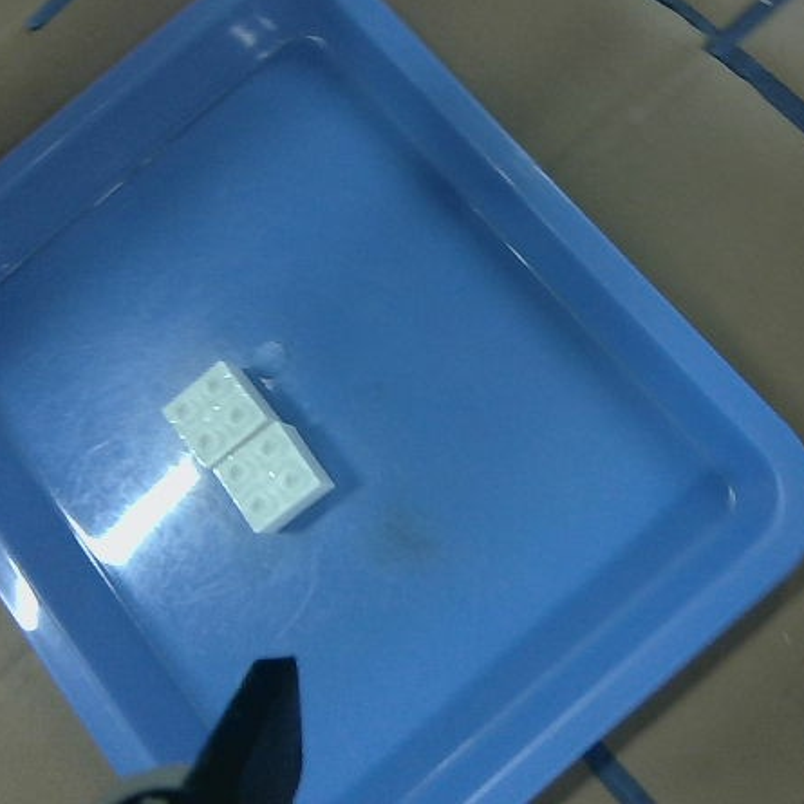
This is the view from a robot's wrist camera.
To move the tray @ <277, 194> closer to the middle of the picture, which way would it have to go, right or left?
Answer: Right
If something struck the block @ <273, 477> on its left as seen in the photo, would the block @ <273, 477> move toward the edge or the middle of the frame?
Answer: The middle
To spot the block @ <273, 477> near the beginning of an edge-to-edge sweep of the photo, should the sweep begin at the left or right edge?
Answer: Left
